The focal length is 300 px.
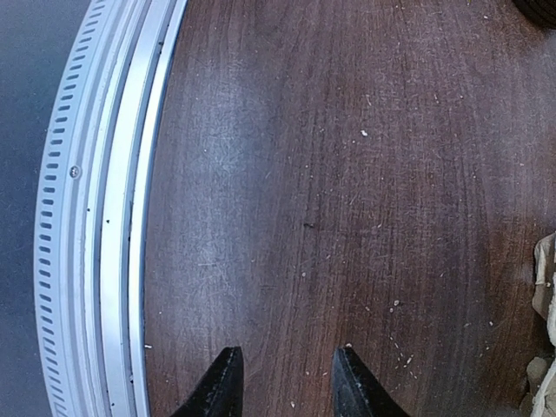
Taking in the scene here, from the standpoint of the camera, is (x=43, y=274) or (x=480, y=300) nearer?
(x=480, y=300)

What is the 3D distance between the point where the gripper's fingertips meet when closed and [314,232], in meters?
0.112

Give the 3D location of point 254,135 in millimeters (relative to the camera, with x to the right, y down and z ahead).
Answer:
(-19, -50, 203)

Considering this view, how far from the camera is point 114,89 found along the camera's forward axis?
0.701ft

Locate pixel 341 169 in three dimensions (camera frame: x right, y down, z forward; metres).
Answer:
(0.041, -0.025, 0.198)

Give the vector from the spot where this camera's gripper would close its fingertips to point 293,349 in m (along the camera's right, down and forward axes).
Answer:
(0.006, 0.046, 0.098)

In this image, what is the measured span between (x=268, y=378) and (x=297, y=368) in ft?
0.076

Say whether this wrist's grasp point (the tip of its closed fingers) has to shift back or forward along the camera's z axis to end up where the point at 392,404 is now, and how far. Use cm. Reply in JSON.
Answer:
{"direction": "back", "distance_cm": 3.4}

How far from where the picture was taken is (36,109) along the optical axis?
8.59 inches

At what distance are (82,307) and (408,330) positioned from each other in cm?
26.1

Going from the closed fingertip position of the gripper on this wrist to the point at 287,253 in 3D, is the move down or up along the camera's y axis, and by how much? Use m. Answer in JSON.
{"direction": "up", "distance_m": 0.023}

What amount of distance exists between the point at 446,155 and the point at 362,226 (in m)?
0.084

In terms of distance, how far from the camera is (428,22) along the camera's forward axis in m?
0.203

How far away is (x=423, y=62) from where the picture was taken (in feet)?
0.657

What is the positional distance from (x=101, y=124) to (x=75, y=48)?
0.112 m

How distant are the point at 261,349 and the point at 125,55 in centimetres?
27.1

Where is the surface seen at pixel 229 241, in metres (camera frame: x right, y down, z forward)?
(-0.036, 0.024, 0.199)

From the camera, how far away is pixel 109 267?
0.202m

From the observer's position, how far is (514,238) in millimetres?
185

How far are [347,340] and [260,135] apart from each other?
157mm

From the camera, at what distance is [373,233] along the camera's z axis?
7.61 inches

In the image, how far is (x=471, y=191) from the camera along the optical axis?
0.190 metres

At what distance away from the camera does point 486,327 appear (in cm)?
18.1
